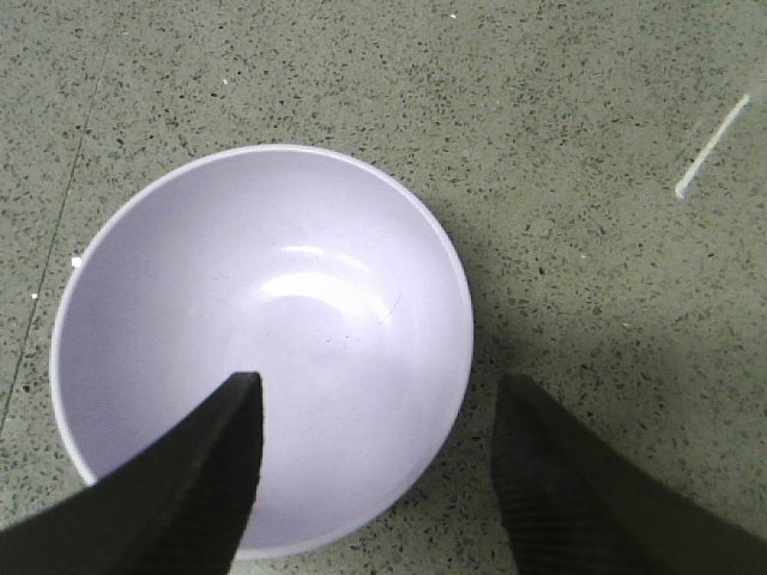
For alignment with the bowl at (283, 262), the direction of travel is left.
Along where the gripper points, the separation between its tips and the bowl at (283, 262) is 12.3 cm.
